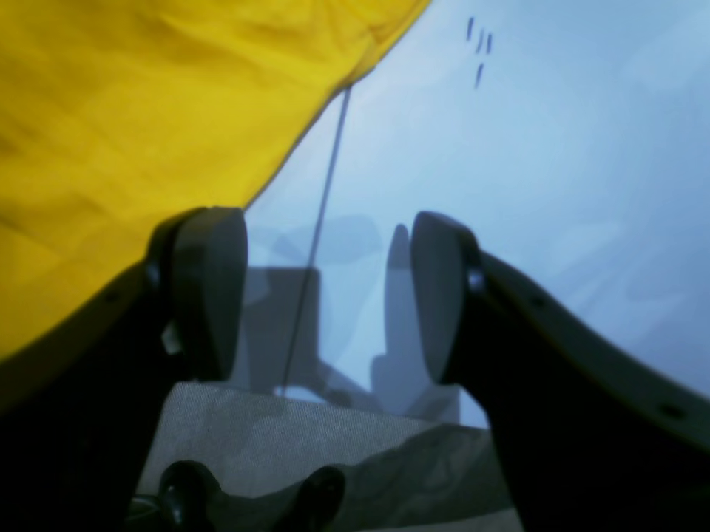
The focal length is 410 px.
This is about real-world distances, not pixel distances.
the spot at (378, 170) → the spot at (386, 362) length:
66 mm.
3D distance between the spot at (466, 154) and the spot at (421, 23):
40 mm.
depth at the spot at (466, 154):
131 mm.
Euclidean the spot at (16, 326)–the spot at (445, 187):
143 mm.
nearer of the spot at (16, 326) and the spot at (463, 270):
The spot at (463, 270).
the spot at (421, 23) depth (from camera):
119 mm.
range to the spot at (445, 187):
132 mm.
